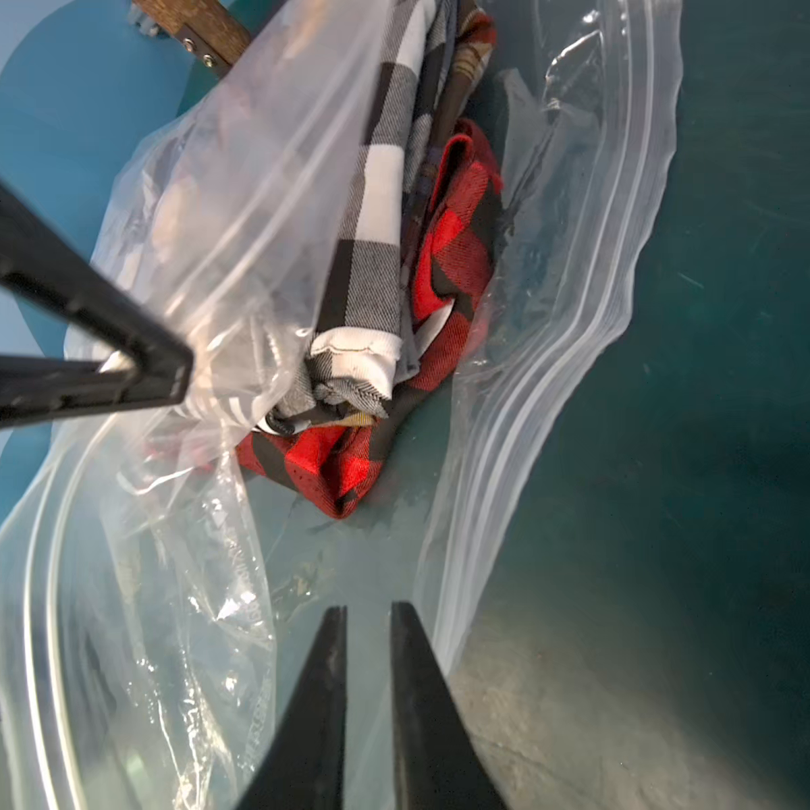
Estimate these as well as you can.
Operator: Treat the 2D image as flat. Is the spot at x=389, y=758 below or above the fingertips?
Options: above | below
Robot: below
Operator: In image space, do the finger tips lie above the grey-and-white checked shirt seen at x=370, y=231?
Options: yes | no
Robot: no
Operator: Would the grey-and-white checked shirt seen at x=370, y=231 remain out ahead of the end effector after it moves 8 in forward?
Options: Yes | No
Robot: No
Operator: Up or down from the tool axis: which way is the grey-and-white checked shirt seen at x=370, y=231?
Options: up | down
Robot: up
